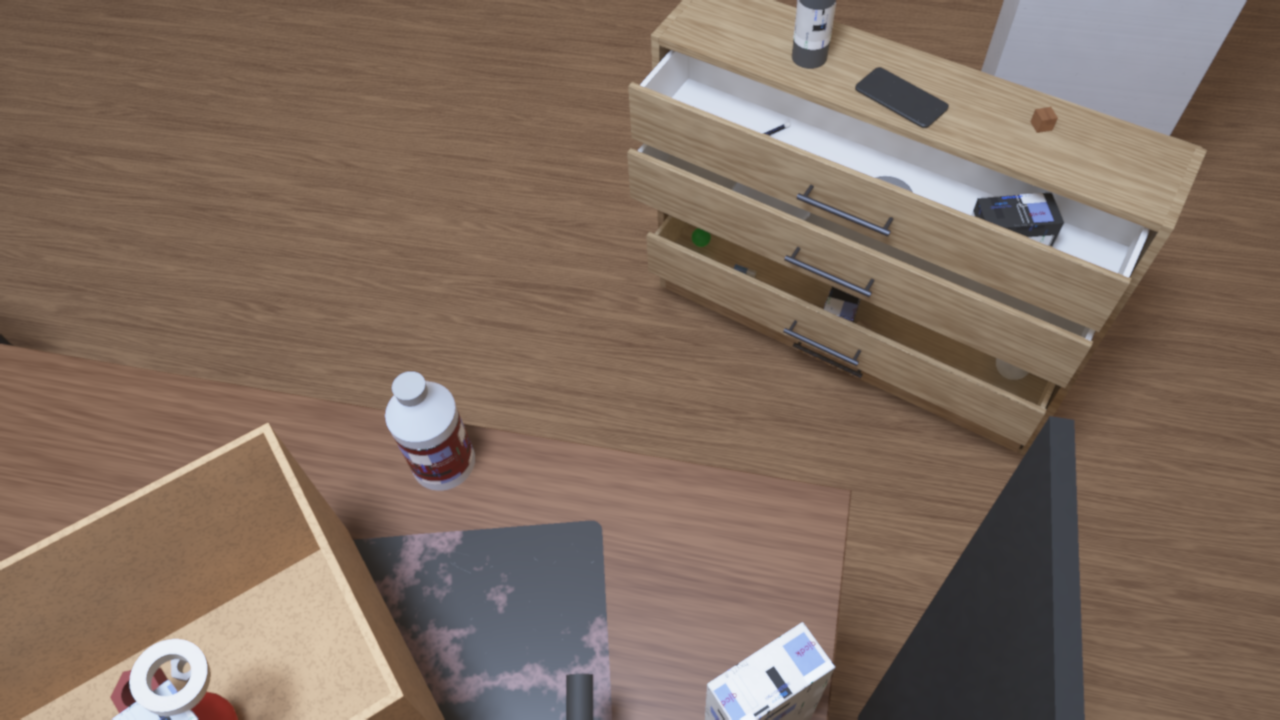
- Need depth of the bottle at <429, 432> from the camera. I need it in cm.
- Approximately 90.0 cm
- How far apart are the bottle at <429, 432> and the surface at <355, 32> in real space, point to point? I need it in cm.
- Approximately 224.9 cm
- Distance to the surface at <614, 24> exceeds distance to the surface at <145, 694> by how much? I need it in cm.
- Approximately 205.6 cm
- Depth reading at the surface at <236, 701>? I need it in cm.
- Approximately 87.8 cm
